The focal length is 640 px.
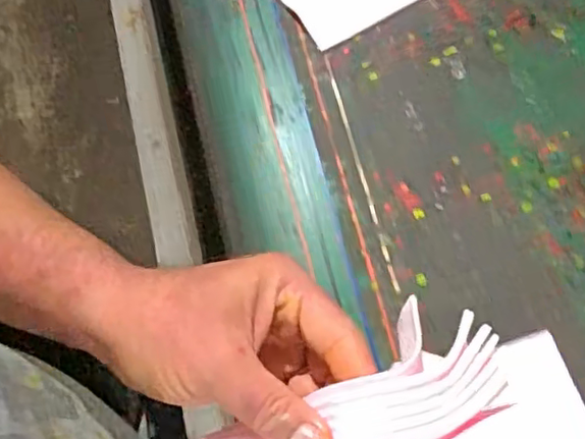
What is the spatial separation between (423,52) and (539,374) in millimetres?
288

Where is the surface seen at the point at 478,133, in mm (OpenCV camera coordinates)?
(156, -72, 550)

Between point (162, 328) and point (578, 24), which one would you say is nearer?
point (162, 328)

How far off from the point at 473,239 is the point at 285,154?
0.551 feet

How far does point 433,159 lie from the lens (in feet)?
1.777

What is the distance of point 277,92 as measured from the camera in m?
0.567

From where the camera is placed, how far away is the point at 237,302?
0.292 metres

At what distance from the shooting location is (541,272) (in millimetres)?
511

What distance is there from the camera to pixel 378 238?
0.520 metres

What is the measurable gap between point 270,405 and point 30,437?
0.435 feet

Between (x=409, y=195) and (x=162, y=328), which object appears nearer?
(x=162, y=328)

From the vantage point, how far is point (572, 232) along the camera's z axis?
0.523m

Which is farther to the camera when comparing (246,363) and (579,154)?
(579,154)

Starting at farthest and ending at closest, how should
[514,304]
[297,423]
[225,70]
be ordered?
[225,70], [514,304], [297,423]

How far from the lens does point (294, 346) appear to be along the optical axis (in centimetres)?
31.2

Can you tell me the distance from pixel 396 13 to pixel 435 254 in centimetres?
22.6

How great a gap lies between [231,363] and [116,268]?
80 millimetres

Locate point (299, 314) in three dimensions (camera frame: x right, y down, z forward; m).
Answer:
(0.003, 0.044, 0.297)

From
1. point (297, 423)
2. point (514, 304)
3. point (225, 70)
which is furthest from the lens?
point (225, 70)

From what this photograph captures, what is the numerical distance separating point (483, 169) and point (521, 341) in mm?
143

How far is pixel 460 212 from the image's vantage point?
529 millimetres

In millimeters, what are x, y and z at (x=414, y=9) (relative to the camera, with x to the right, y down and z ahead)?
(109, -189, 588)

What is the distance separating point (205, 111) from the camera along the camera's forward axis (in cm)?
56.6
